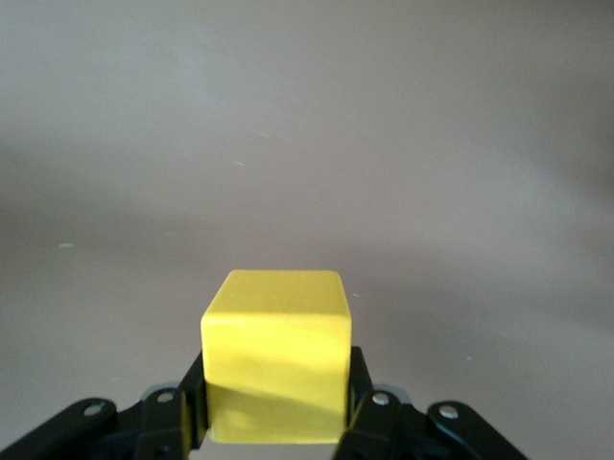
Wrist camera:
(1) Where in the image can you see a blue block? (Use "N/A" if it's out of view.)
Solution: N/A
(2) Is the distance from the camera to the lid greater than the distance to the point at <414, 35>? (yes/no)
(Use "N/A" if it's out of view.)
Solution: N/A
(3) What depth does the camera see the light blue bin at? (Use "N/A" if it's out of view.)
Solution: N/A
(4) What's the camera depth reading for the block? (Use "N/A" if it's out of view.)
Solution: 12.3 cm
